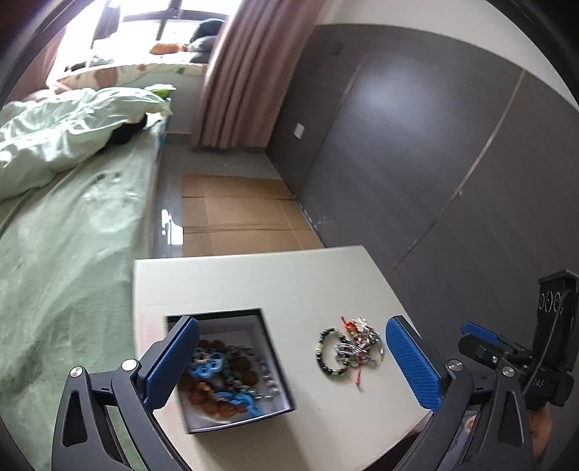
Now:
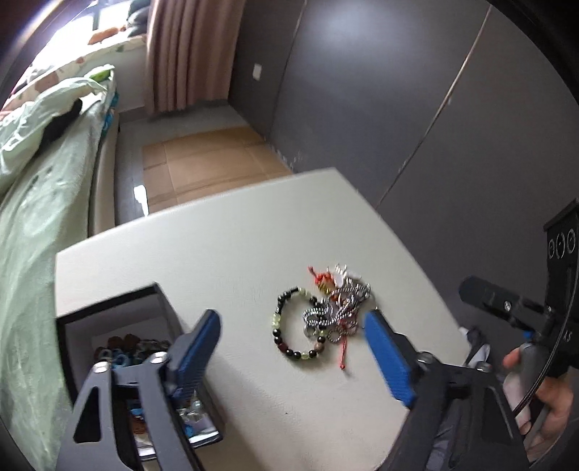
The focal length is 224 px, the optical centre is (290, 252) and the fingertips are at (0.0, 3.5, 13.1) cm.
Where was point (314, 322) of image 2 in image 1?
[342, 351]
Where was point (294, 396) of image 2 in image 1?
[325, 398]
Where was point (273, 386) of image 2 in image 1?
[312, 389]
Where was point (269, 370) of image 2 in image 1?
[310, 378]
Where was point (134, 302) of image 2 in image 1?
[235, 318]
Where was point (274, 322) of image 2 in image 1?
[318, 348]
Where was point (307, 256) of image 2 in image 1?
[340, 309]
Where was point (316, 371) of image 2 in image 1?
[340, 383]
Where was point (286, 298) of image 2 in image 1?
[326, 334]
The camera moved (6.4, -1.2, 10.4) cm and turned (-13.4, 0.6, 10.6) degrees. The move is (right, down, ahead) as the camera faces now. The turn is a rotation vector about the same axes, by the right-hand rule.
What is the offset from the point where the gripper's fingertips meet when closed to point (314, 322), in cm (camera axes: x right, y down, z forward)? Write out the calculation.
Match in image 1: (342, 351)
Lens distortion: too large to triangulate
Depth by eye ≈ 20.4 cm
Right of the camera ≈ 2.2 cm
Down from the camera ≈ 6.7 cm
Offset = (right, down, depth) − fingertips = (2.2, 6.7, 20.4) − (0.0, 3.5, 13.1) = (2.2, 3.2, 7.3) cm
Would the fingertips close on that exact spot? no
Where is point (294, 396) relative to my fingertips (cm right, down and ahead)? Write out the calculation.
Match in image 1: (325, 398)
Lens distortion: too large to triangulate
Depth by eye ≈ 16.3 cm
Right of the camera ≈ 0.3 cm
Down from the camera ≈ 12.3 cm
Offset = (right, down, depth) − fingertips = (0.3, 12.3, 16.3) − (0.0, 3.5, 13.1) = (0.3, 8.8, 3.2) cm
Would the fingertips close on that exact spot? no
